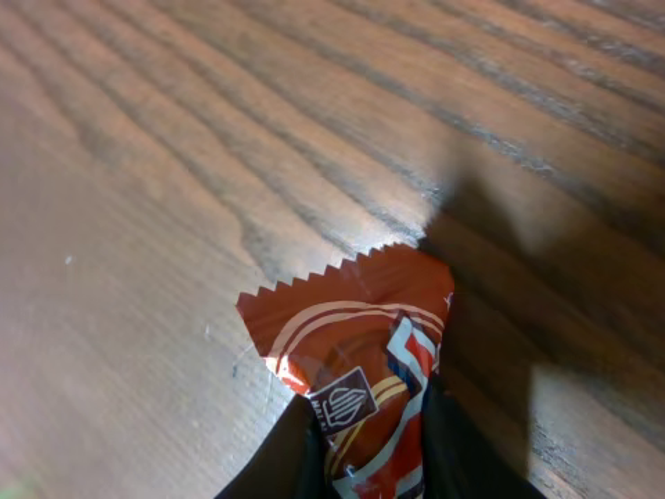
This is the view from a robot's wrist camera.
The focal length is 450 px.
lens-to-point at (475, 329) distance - 10.5cm
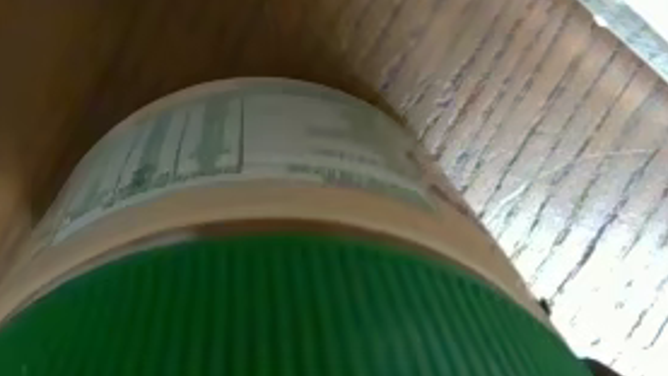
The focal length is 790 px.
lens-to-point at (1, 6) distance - 11.6cm
